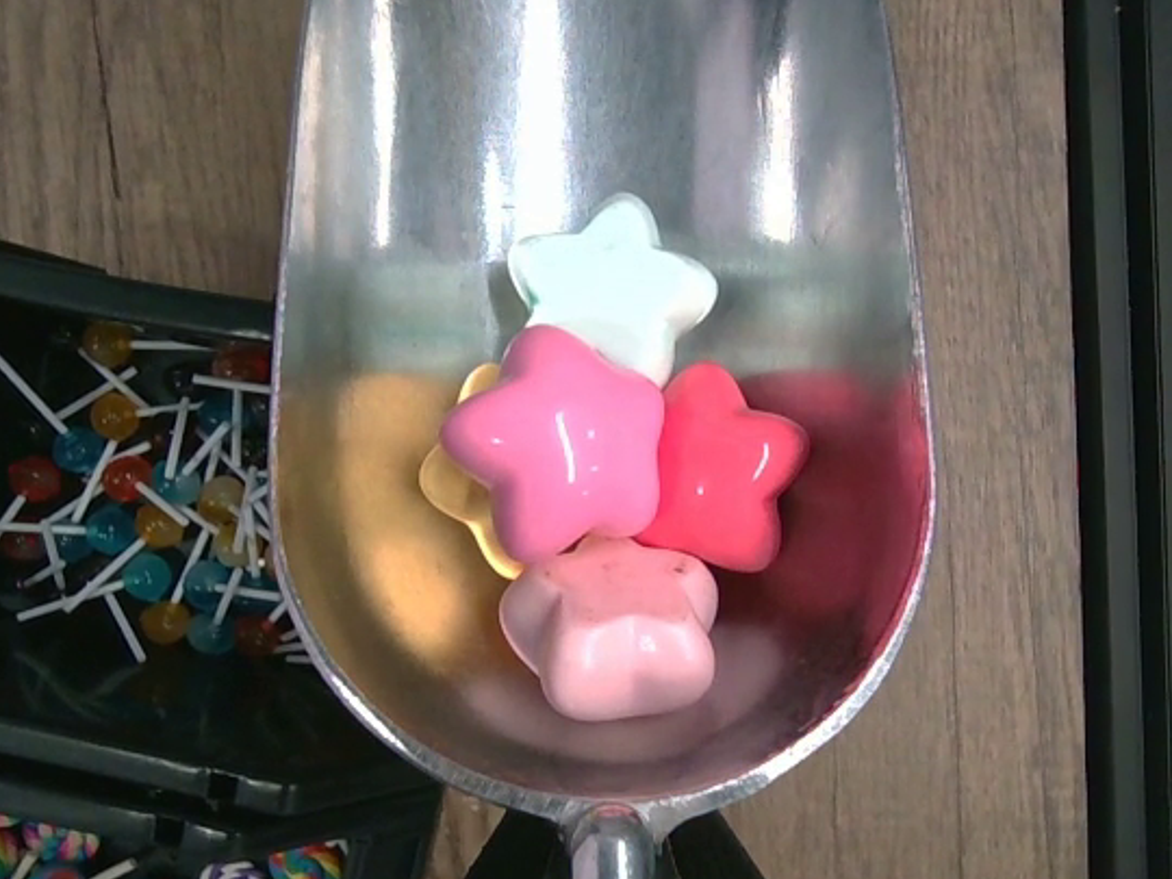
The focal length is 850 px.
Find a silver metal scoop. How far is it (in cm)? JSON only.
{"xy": [476, 109], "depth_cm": 10.1}
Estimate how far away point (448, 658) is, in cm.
8.8
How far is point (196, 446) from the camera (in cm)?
26.7
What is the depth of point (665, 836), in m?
0.07
